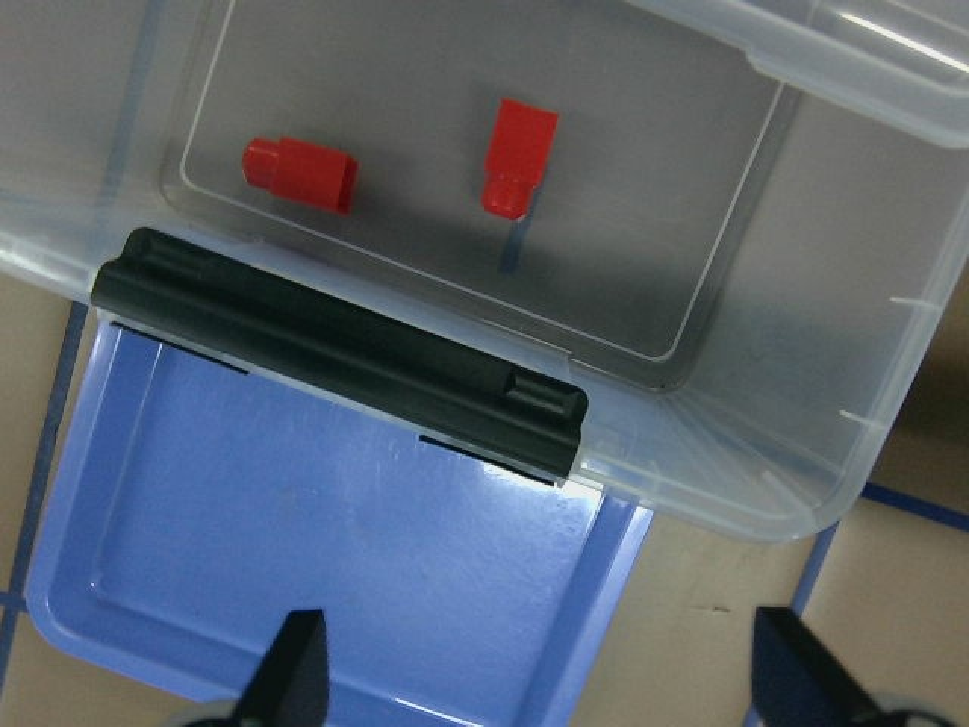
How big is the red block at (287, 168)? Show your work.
True size ≈ 6.0 cm
Opposite edges: (243, 156), (354, 186)
Size in the image = √((354 − 243)² + (186 − 156)²) = 115 px
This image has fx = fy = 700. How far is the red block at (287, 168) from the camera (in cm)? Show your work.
Depth = focal length × true size / size in the image = 700 × 6.0 / 115 = 36.5 cm
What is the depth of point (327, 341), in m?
0.240
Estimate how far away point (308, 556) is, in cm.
43.6
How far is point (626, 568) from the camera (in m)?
0.409
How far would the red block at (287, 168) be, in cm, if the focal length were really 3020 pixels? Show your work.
Depth = focal length × true size / size in the image = 3020 × 6.0 / 115 = 157.6 cm
